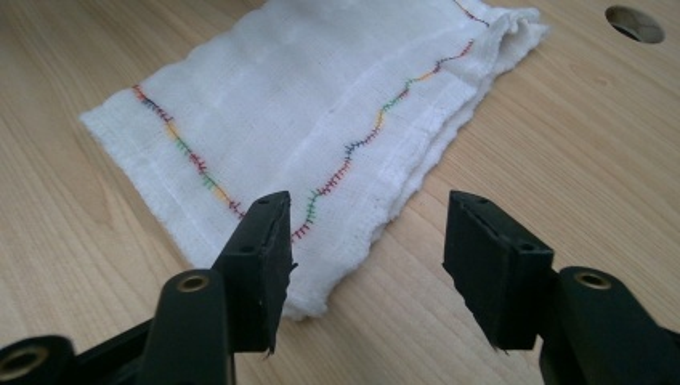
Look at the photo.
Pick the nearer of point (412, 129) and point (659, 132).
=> point (412, 129)
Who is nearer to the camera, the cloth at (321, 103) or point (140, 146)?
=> point (140, 146)
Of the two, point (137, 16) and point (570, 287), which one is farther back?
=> point (137, 16)
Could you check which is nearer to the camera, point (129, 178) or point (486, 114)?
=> point (129, 178)
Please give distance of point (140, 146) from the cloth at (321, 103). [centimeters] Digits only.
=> 9.6
